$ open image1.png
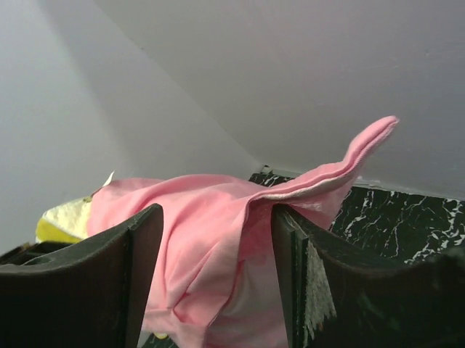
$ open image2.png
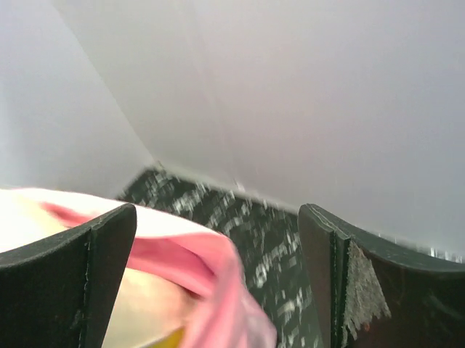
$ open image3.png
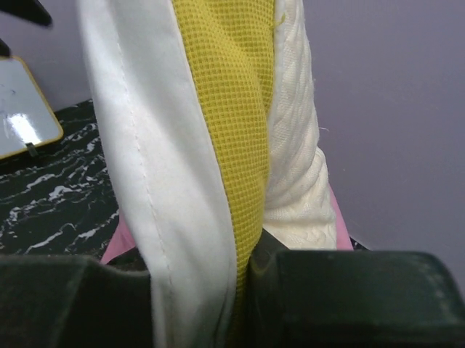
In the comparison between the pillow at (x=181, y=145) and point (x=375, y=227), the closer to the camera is the pillow at (x=181, y=145).
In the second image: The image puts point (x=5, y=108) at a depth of 66.8 cm.
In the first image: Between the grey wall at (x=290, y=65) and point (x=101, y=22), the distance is 50.6 cm.
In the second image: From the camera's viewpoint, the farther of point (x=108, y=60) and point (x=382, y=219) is point (x=108, y=60).
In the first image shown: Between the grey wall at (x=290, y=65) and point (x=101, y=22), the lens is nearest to the grey wall at (x=290, y=65).
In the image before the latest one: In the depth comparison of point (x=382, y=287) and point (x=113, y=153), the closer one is point (x=382, y=287).
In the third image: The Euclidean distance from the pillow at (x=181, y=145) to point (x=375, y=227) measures 55.3 cm.
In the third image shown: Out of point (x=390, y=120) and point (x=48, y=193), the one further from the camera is point (x=48, y=193).
